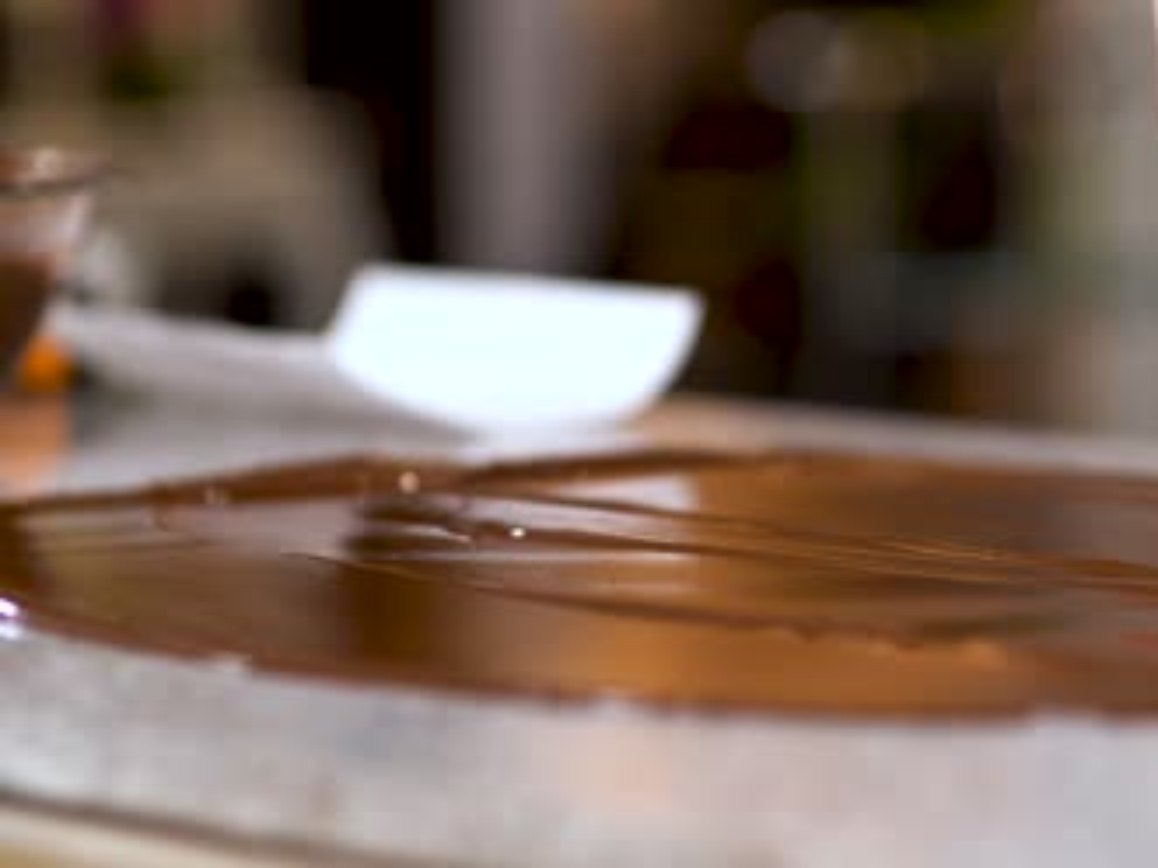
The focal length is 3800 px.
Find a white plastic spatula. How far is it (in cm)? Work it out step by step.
Pixel: (418, 351)
Edges: (75, 351), (690, 344)
Apparent span = √((690 - 75)² + (351 - 344)²) = 615 px
Actual span ≈ 24.0 cm
Distance = focal length × actual span / apparent span = 3800 × 24.0 / 615 = 148.3 cm
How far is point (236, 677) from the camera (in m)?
0.955
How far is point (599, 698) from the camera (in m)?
0.926
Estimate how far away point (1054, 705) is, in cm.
92.8
